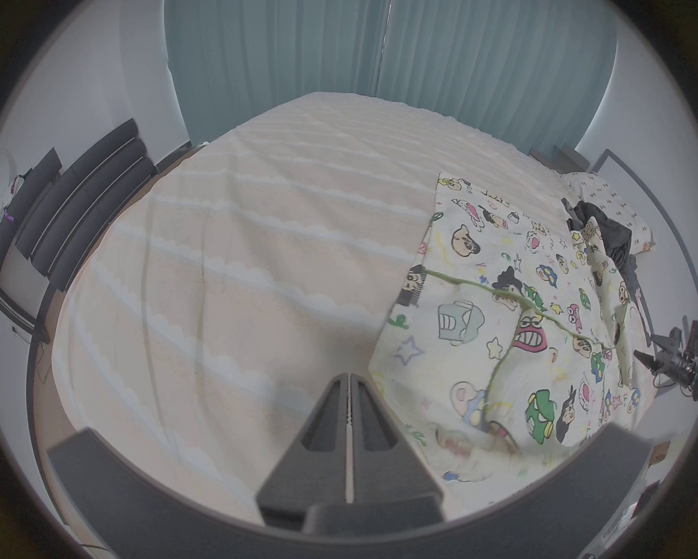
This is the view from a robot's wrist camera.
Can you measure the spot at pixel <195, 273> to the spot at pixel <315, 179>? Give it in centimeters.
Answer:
I get 20 centimeters.
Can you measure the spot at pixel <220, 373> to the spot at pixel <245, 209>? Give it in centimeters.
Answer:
I get 18 centimeters.
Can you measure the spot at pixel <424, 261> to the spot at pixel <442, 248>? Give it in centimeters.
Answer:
I get 3 centimeters.
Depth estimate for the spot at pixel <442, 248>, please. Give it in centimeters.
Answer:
Around 19 centimeters.
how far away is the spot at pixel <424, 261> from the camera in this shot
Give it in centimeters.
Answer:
About 18 centimeters.
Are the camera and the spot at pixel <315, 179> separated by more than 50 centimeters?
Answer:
No.
